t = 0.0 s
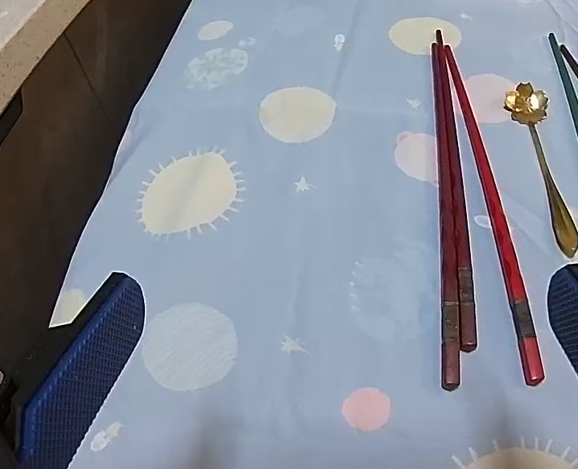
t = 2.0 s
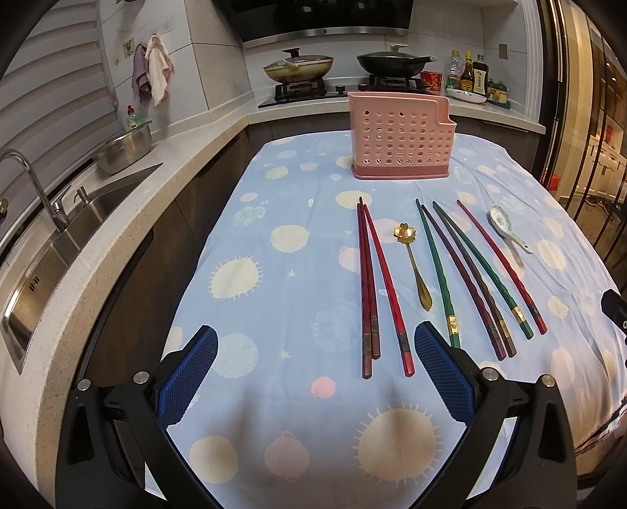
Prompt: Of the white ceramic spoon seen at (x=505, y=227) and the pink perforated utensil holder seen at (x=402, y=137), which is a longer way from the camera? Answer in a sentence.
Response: Of the white ceramic spoon seen at (x=505, y=227) and the pink perforated utensil holder seen at (x=402, y=137), the one sitting further away is the pink perforated utensil holder.

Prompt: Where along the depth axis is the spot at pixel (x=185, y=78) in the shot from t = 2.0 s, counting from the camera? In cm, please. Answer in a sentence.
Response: The camera depth at the spot at pixel (x=185, y=78) in the shot from t = 2.0 s is 63.1 cm.

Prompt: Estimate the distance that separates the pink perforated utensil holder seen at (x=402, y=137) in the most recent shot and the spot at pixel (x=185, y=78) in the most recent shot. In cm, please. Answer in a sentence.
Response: The vector from the pink perforated utensil holder seen at (x=402, y=137) in the most recent shot to the spot at pixel (x=185, y=78) in the most recent shot has a length of 84.1 cm.

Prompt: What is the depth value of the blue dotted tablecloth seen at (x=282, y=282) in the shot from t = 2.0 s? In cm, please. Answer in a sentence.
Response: The picture puts the blue dotted tablecloth seen at (x=282, y=282) in the shot from t = 2.0 s at a depth of 25.9 cm.

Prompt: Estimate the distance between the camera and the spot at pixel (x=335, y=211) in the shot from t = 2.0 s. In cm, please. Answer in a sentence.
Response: The spot at pixel (x=335, y=211) in the shot from t = 2.0 s is at a depth of 33.8 cm.

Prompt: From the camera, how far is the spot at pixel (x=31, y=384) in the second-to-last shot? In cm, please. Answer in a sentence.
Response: Looking through the camera, the spot at pixel (x=31, y=384) in the second-to-last shot is about 7.9 cm away.

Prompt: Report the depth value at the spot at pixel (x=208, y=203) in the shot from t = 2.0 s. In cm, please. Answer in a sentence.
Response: From where the picture was taken, the spot at pixel (x=208, y=203) in the shot from t = 2.0 s is about 56.7 cm away.

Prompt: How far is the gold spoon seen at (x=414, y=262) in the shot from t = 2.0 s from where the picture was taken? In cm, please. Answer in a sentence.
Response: Relative to the camera, the gold spoon seen at (x=414, y=262) in the shot from t = 2.0 s sits at a depth of 25.6 cm.

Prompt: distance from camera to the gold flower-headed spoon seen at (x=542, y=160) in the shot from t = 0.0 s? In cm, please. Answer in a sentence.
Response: The gold flower-headed spoon seen at (x=542, y=160) in the shot from t = 0.0 s sits 25.1 cm from the camera.

